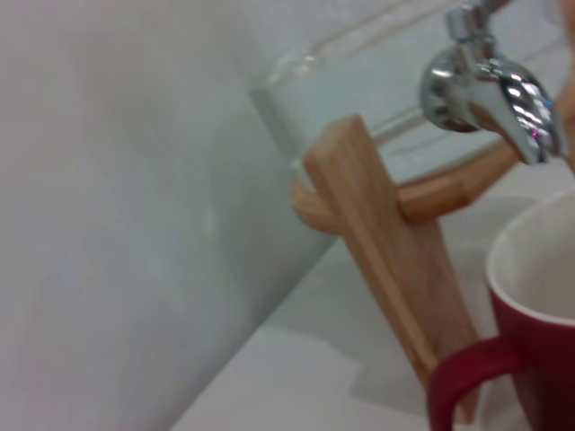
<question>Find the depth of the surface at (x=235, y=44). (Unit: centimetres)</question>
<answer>I'd estimate 42 centimetres.</answer>
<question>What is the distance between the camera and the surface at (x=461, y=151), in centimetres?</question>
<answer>Looks like 23 centimetres.</answer>
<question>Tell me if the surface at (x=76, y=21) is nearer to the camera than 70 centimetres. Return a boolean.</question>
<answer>True</answer>
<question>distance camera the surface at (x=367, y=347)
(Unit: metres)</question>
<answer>0.32 metres.</answer>
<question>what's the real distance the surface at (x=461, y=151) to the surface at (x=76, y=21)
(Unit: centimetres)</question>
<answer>That's roughly 24 centimetres.</answer>
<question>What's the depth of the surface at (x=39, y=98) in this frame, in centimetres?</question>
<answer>The camera is 32 centimetres from the surface at (x=39, y=98).</answer>
